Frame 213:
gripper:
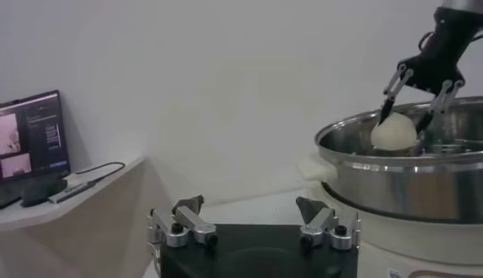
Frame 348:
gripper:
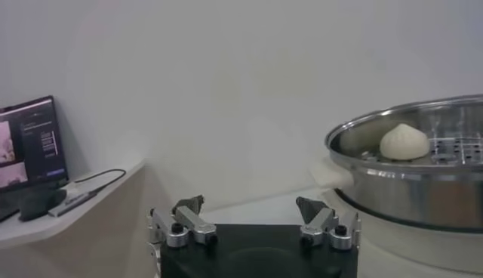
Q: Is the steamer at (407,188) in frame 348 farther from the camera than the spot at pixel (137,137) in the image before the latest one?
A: No
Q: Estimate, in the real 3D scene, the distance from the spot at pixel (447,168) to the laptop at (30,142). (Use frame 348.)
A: 95.0 centimetres
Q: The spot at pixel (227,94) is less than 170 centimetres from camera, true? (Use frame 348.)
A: Yes
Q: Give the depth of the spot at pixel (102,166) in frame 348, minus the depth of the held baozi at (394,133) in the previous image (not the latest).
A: 35.1 centimetres
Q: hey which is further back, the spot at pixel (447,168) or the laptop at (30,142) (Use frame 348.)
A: The laptop at (30,142)
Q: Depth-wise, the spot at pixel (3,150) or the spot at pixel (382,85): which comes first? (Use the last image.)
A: The spot at pixel (382,85)
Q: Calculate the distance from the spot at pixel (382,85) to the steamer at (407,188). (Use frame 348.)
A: 44.7 centimetres
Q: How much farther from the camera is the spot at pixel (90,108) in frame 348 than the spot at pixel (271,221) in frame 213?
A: 11.4 centimetres
